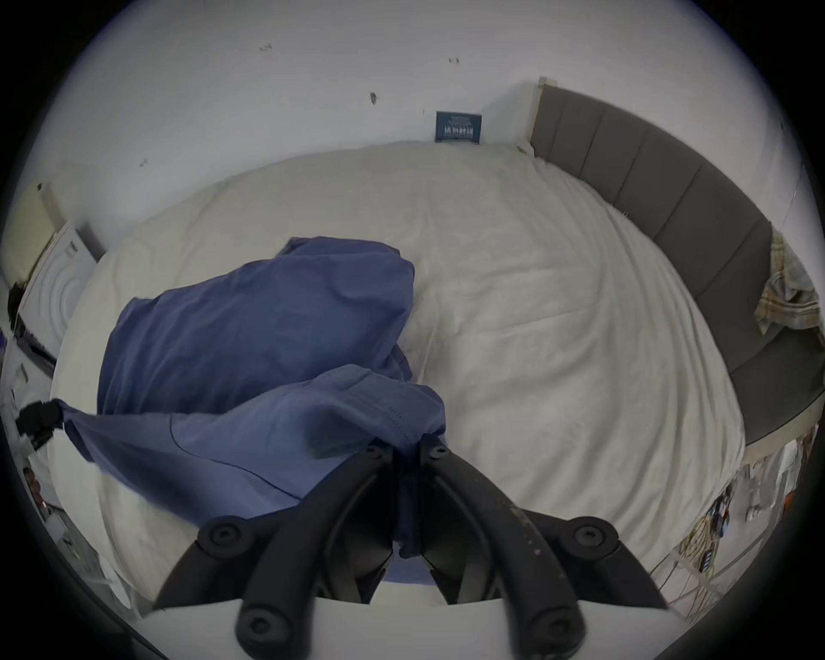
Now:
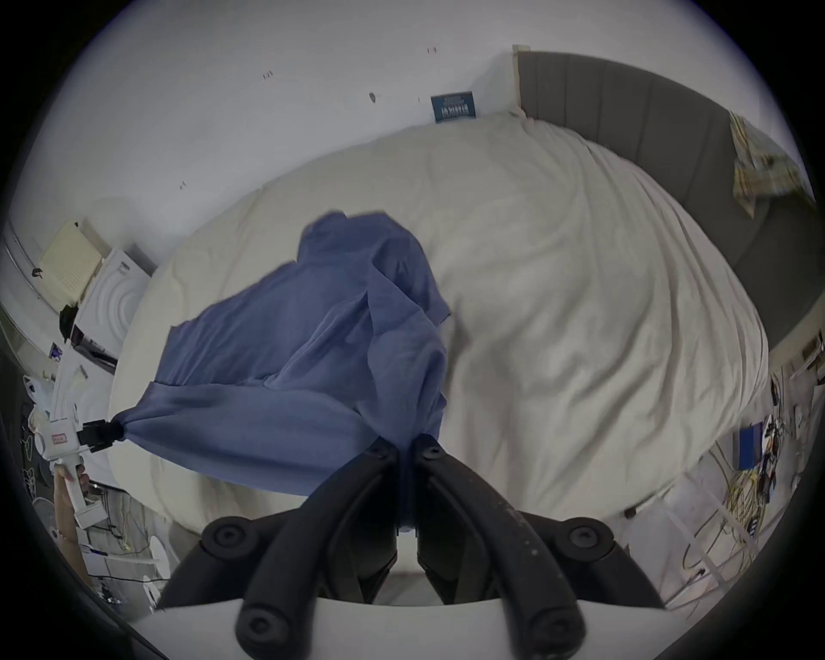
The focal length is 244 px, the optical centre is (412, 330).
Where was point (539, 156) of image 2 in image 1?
[559, 214]
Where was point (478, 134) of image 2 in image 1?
[484, 166]
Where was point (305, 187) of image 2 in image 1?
[271, 193]
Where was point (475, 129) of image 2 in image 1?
[481, 160]
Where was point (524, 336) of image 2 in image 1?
[542, 483]
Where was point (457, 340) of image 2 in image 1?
hidden
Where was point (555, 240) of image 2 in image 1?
[583, 347]
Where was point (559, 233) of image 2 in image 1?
[587, 336]
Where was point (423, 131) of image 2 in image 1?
[422, 149]
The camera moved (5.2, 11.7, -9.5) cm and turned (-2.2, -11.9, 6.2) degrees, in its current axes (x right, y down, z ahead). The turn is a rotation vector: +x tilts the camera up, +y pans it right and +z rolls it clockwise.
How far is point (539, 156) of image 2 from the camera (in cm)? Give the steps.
Same point in image 1: (559, 214)
Lens distortion: too large to triangulate
Depth ≈ 41.7 cm
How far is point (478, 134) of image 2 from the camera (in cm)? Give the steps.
Same point in image 1: (484, 166)
Lens distortion: too large to triangulate
Depth ≈ 56.4 cm
